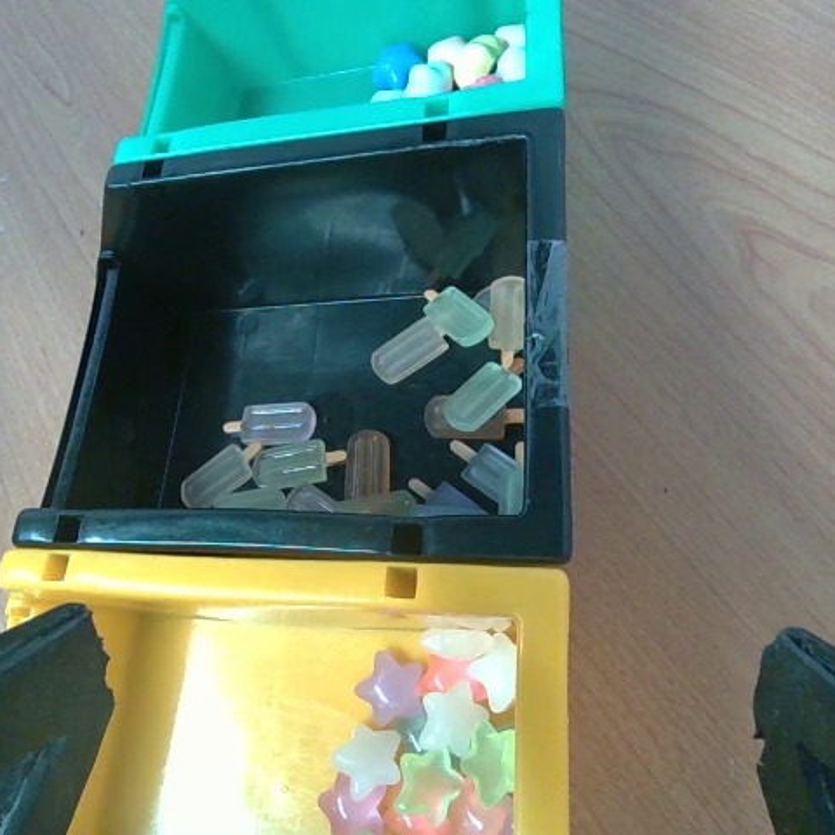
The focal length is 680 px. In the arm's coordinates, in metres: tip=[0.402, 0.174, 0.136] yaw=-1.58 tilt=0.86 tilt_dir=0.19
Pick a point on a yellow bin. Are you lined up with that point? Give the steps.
Yellow bin: at (240, 656)
Spot straight below the gripper: (522, 676)
Offset right in the picture ≈ -0.095 m
Offset up in the picture ≈ 0.005 m
Picture right, in the arm's axes = (cos(yaw), sin(yaw)) = (cos(-1.58), sin(-1.58)) = (-0.009, -1.000)
Picture up, in the arm's axes = (-sin(yaw), cos(yaw)) = (1.000, -0.009)
Move = offset right × picture right + offset up × picture up = -0.095 × (-0.009, -1.000) + 0.005 × (1.000, -0.009) = (0.006, 0.095) m
Target = tip + move = (0.402, 0.174) + (0.006, 0.095) = (0.408, 0.269) m
Distance to move = √(0.006² + 0.095²) = 0.095 m
Lined up (within 0.02 m)? 0.095 ≥ 0.02, so no
